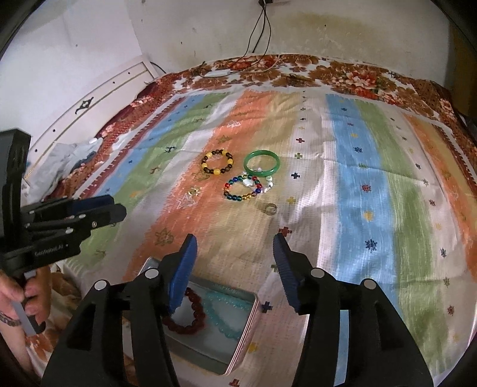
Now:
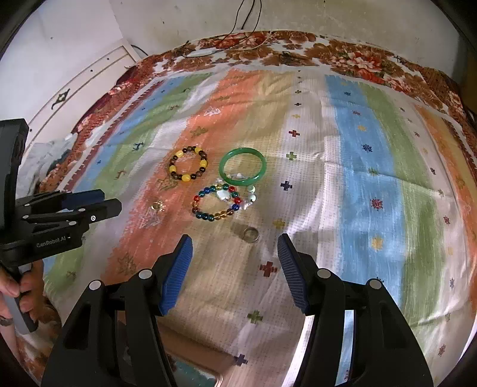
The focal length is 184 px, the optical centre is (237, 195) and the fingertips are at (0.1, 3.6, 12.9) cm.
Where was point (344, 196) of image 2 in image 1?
[339, 182]
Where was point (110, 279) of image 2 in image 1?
[145, 252]
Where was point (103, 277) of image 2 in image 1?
[139, 248]
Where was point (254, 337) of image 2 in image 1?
[277, 284]
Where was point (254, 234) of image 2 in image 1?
[273, 209]
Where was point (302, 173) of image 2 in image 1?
[307, 167]
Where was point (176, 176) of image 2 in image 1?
[208, 171]
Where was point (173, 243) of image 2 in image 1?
[209, 217]
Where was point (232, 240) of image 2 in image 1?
[256, 213]
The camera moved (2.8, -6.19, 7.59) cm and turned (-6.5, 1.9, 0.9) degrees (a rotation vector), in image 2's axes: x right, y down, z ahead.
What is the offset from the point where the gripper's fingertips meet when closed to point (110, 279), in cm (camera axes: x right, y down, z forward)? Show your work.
In image 1: (145, 252)
Lens distortion: too large to triangulate
Depth by eye ≈ 20.6 cm
Right of the camera ≈ -19.2 cm
Down from the camera ≈ 12.9 cm
Offset = (right, down, depth) − fingertips = (-19.2, 12.9, 20.6) − (0.1, 3.6, 12.9) = (-19.3, 9.3, 7.7) cm
If I closed now, would that point be between the fingertips? no
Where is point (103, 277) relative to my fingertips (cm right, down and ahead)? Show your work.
In image 1: (139, 248)
Lens distortion: too large to triangulate
Depth by eye ≈ 20.8 cm
Right of the camera ≈ -20.9 cm
Down from the camera ≈ 12.8 cm
Offset = (right, down, depth) − fingertips = (-20.9, 12.8, 20.8) − (0.1, 3.6, 12.9) = (-21.0, 9.2, 7.9) cm
If I closed now, would that point be between the fingertips? no
